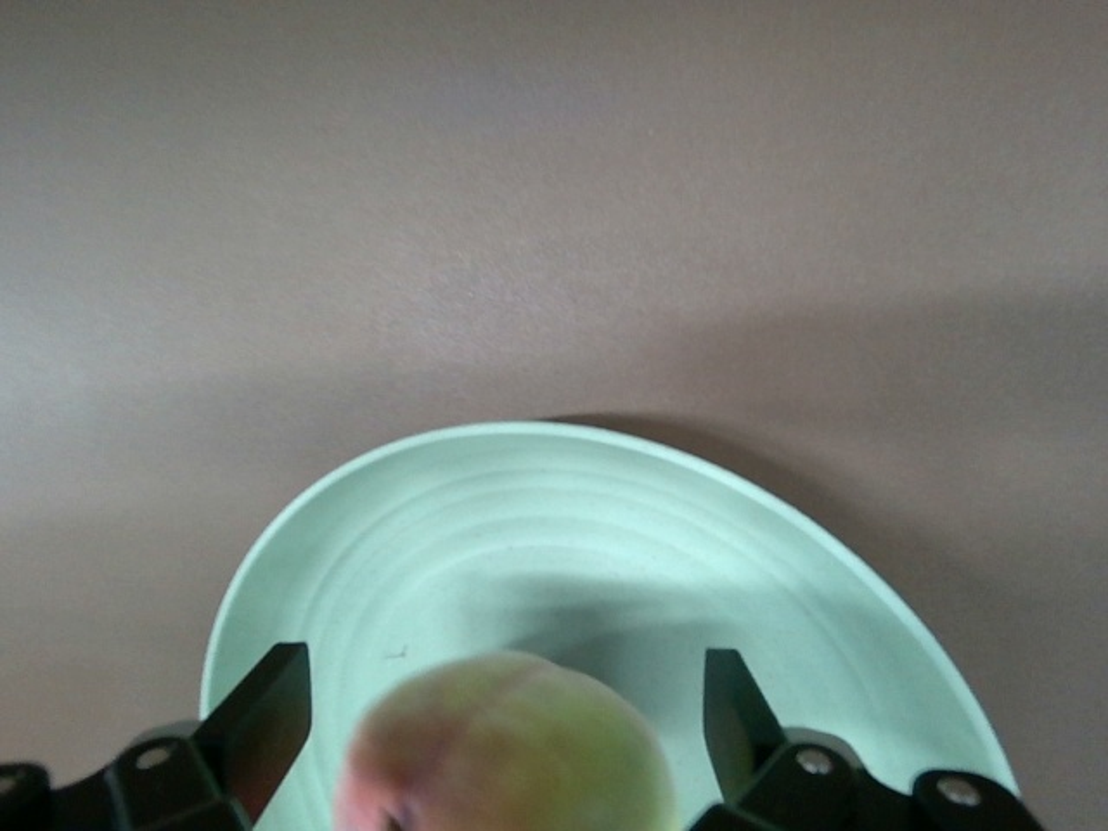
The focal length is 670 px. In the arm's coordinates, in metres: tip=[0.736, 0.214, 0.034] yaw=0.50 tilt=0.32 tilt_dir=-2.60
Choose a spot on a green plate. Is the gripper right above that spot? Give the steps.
Green plate: at (606, 553)
Going straight down, the gripper lands at: (514, 662)
Error right in the image ≈ 0.015 m
Error up in the image ≈ 0.018 m
Image right, in the arm's axes = (cos(yaw), sin(yaw)) = (cos(0.50), sin(0.50)) = (0.878, 0.479)
Image up, in the arm's axes = (-sin(yaw), cos(yaw)) = (-0.479, 0.878)
Move = error right × image right + error up × image up = 0.015 × (0.878, 0.479) + 0.018 × (-0.479, 0.878) = (0.005, 0.023) m
Target = tip + move = (0.736, 0.214) + (0.005, 0.023) = (0.741, 0.237) m
Distance to move = √(0.005² + 0.023²) = 0.024 m
Lined up (within 0.02 m)? 0.024 ≥ 0.02, so no
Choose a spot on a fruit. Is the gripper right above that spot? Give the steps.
Fruit: at (502, 740)
Going straight down, the gripper lands at: (514, 662)
Error right in the image ≈ 0.008 m
Error up in the image ≈ -0.003 m
Image right, in the arm's axes = (cos(yaw), sin(yaw)) = (cos(0.50), sin(0.50)) = (0.878, 0.479)
Image up, in the arm's axes = (-sin(yaw), cos(yaw)) = (-0.479, 0.878)
Move = error right × image right + error up × image up = 0.008 × (0.878, 0.479) + (-0.003) × (-0.479, 0.878) = (0.008, 0.001) m
Target = tip + move = (0.736, 0.214) + (0.008, 0.001) = (0.744, 0.215) m
Distance to move = √(0.008² + 0.001²) = 0.008 m
Lined up (within 0.02 m)? 0.008 < 0.02, so yes
